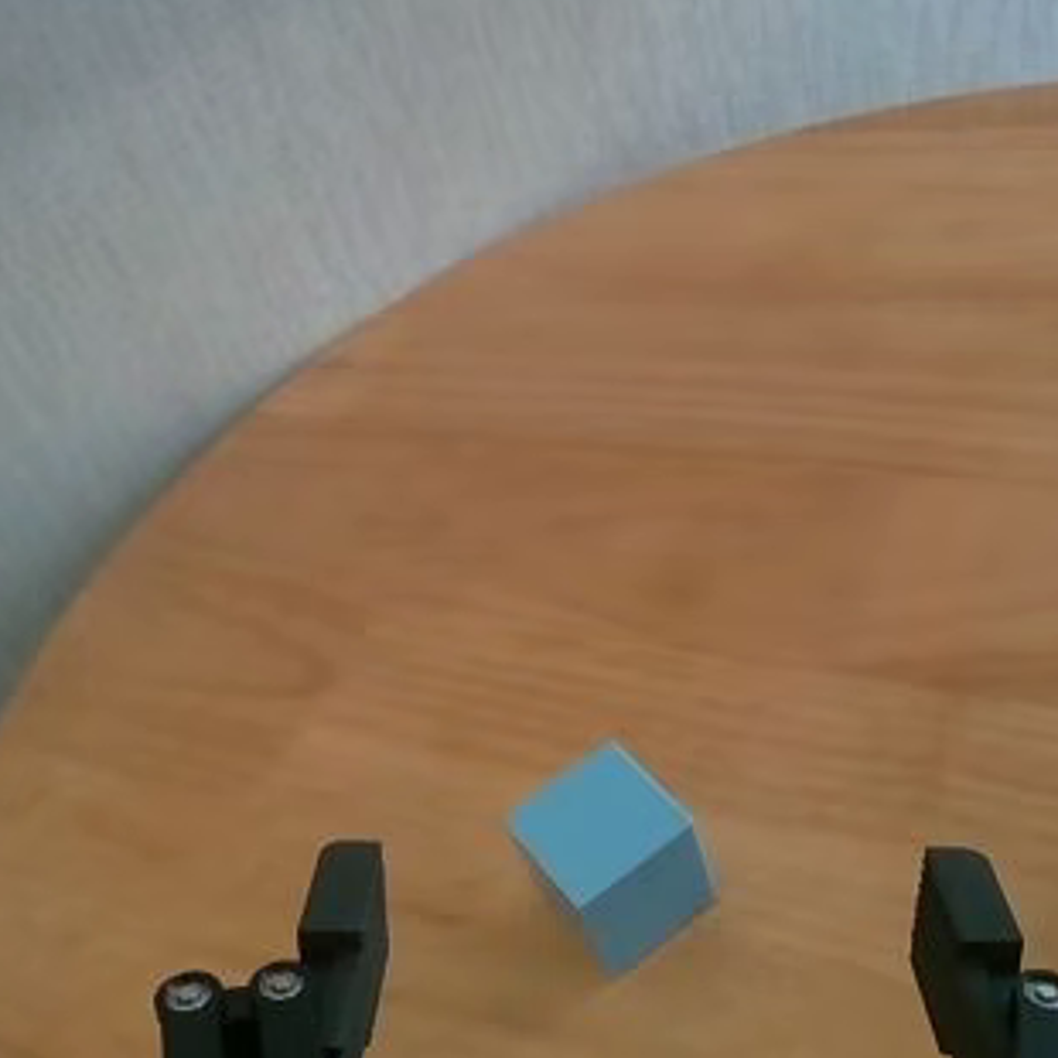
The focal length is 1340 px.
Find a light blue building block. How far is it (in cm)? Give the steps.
Pixel: (609, 841)
Edges: (561, 774), (676, 931)
Size in the image = sqrt((676 - 561)^2 + (931 - 774)^2) = 195 px
Actual size: about 4.2 cm
Depth = focal length * actual size / size in the image = 1340 * 4.2 / 195 = 28.9 cm
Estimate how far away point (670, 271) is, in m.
0.49
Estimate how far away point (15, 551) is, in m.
0.47
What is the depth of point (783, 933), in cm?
28.6
